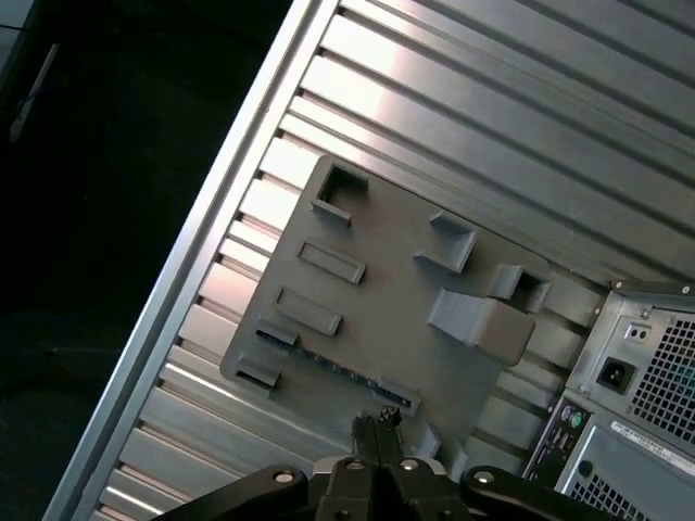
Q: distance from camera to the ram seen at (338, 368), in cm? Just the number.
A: 35.2
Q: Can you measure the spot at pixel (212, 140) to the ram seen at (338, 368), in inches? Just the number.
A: 39.0
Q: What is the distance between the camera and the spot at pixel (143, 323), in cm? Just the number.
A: 36.8
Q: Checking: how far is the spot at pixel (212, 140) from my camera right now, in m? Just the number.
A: 1.171
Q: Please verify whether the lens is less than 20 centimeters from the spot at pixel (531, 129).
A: nope
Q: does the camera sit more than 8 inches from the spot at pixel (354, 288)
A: yep
